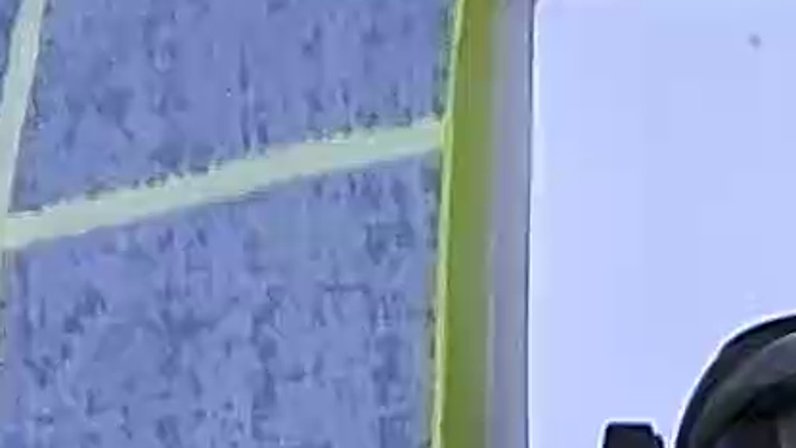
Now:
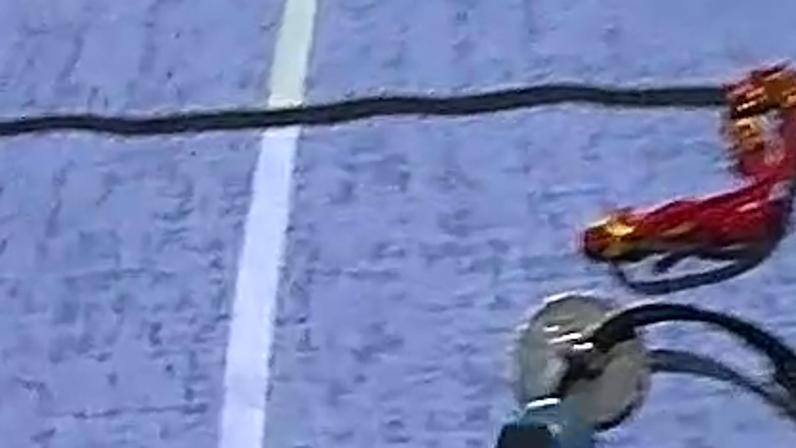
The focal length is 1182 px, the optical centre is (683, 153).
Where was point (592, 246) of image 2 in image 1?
out of view
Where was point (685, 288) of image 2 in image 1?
out of view
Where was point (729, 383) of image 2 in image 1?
out of view
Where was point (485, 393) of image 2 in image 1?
out of view
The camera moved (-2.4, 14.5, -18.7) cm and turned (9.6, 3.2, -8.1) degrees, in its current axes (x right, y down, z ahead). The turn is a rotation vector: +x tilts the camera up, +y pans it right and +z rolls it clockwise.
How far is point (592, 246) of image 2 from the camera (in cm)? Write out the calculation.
In image 1: out of view, so can't triangulate
Estimated depth ≈ 20.3 cm
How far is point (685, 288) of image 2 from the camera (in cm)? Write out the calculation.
In image 1: out of view, so can't triangulate
Estimated depth ≈ 20.2 cm
